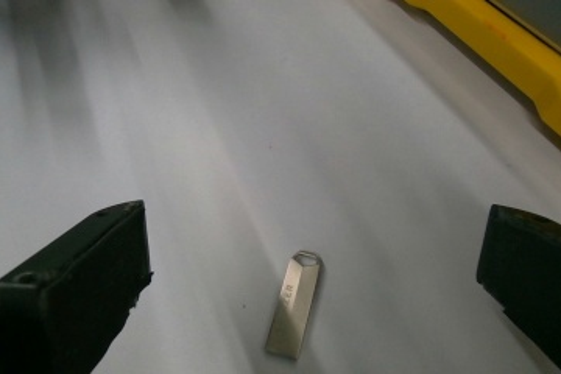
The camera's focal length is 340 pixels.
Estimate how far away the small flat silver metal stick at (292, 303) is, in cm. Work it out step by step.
Actual size ~ 1.3 cm
Edges: (278, 300), (311, 308)
Size in pixels = sqrt((311 - 278)**2 + (308 - 300)**2) = 34 px
Depth = focal length * actual size / size in pixels = 340 * 1.3 / 34 = 13.0 cm
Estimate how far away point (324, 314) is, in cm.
12.6
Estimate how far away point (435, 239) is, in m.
0.135
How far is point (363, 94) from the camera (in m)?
0.175
